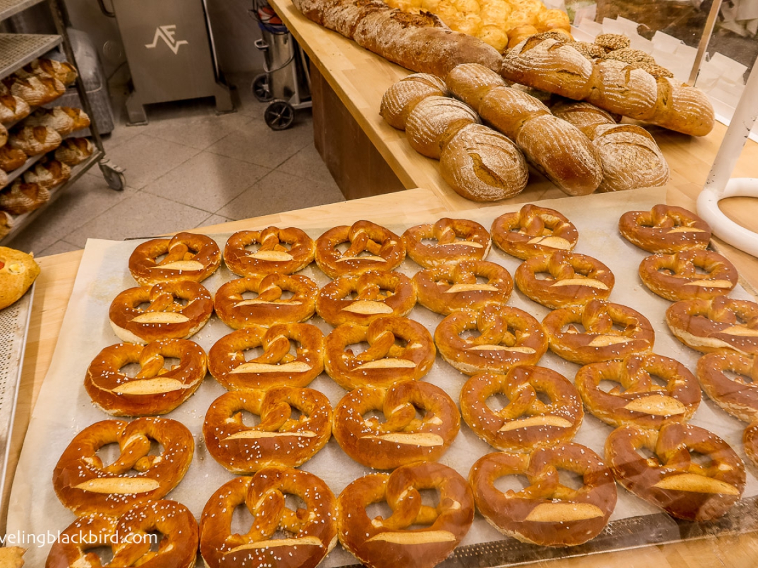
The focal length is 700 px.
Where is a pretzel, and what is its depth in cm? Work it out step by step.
Position in the image: (546, 495)
Opposite edges: (471, 487), (615, 500)
Size in pixels = √((615 − 471)² + (500 − 487)²) = 145 px
Physical size ≈ 14.5 cm
Distance = focal length × physical size ÷ size in pixels = 700 × 14.5 ÷ 145 = 70.0 cm
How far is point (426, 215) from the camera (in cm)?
99.3
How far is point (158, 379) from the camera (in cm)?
77.8
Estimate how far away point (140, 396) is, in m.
0.769
